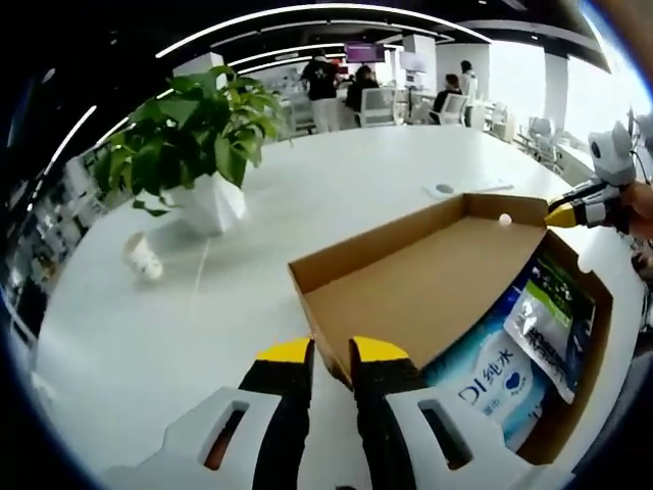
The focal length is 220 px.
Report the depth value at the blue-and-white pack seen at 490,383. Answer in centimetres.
That's 11.2cm.
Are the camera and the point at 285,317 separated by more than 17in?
No
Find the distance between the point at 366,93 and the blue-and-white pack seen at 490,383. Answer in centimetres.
My estimate is 266.8cm.
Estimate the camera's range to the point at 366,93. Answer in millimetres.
About 2028mm.
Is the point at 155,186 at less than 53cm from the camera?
Yes
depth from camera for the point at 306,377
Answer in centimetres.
Depth: 7.4cm.
